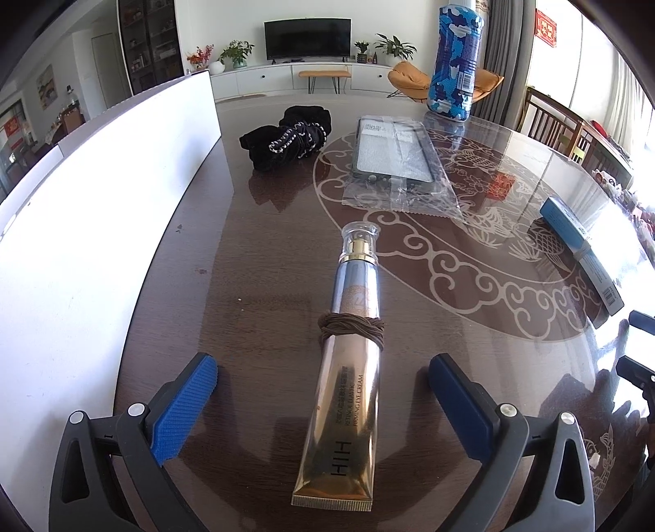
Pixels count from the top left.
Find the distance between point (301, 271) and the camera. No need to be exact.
14 cm

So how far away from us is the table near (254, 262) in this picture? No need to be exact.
15 cm

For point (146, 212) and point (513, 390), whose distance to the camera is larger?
point (146, 212)

